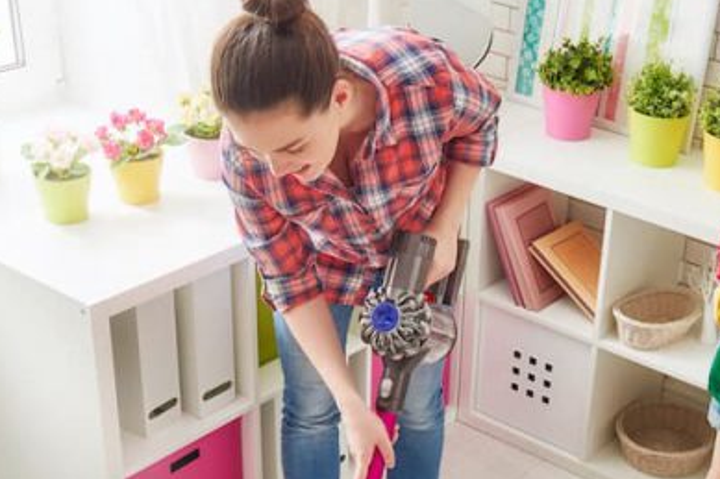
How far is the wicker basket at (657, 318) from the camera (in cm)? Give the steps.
Opposite edges: (613, 315), (703, 315)
Physical span ≈ 20.5 cm
Span in the image = 703 − 613 = 90 px
Focal length ≈ 1310 px
Depth = focal length × physical span / span in the image = 1310 × 20.5 / 90 = 298.4 cm
